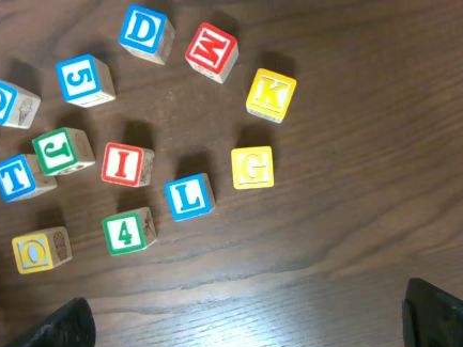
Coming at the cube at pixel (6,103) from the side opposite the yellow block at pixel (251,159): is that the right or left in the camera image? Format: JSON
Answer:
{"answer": "left"}
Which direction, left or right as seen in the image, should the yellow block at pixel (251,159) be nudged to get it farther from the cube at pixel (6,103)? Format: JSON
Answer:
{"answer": "right"}
